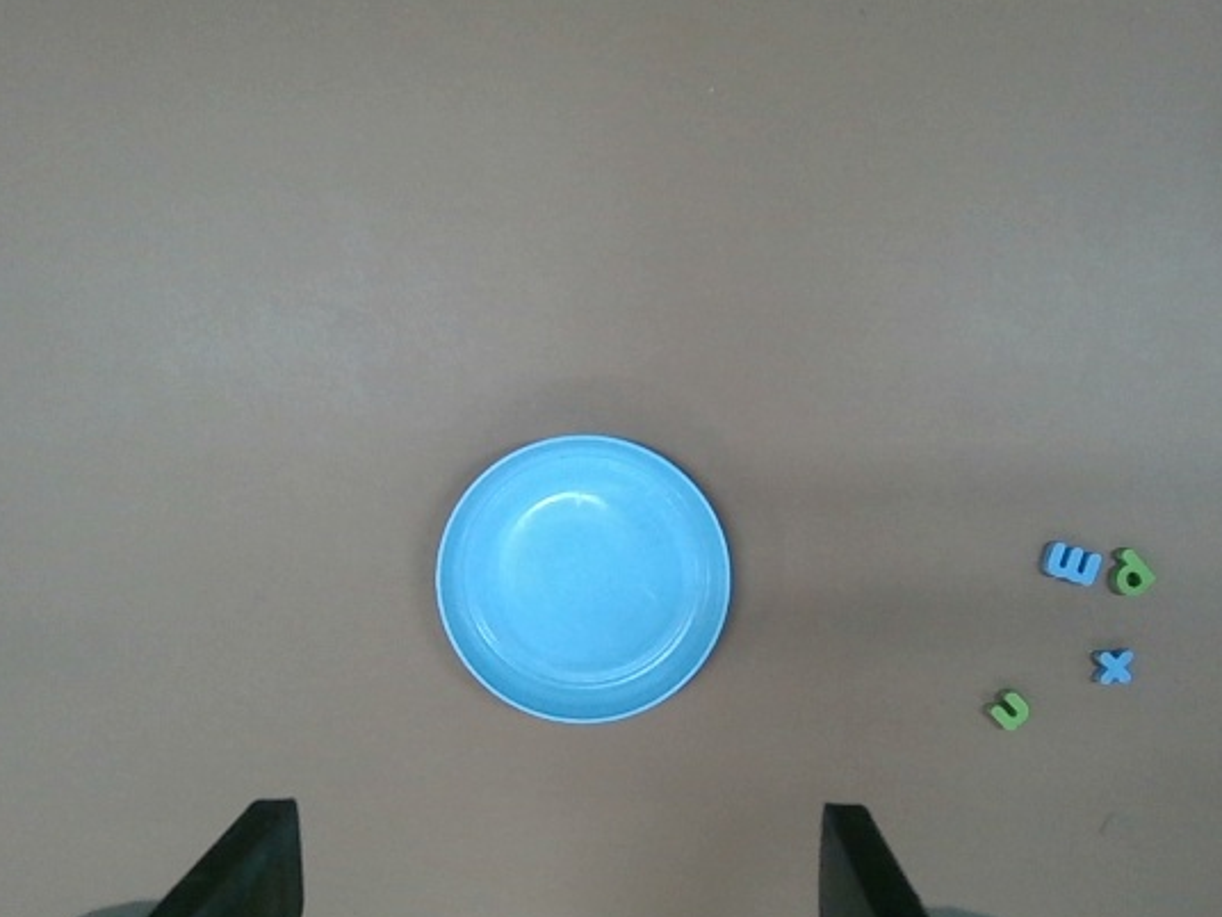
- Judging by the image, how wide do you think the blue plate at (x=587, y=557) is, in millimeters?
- About 199 mm.
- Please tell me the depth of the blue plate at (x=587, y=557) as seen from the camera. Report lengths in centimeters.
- I'd estimate 61.9 cm.
